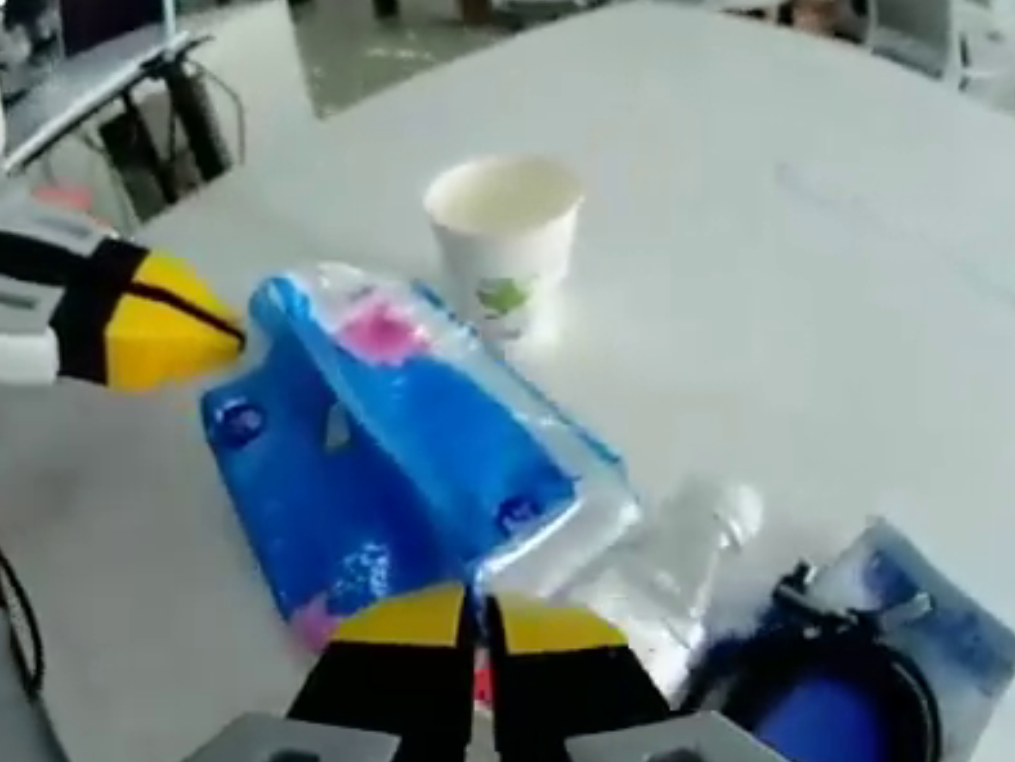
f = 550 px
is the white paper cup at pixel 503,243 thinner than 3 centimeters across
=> Nope.
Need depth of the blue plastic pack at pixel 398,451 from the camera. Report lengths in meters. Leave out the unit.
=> 0.14
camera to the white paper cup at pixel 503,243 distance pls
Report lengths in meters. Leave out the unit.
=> 0.22
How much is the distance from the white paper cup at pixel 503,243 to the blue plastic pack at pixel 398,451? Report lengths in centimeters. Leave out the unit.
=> 11
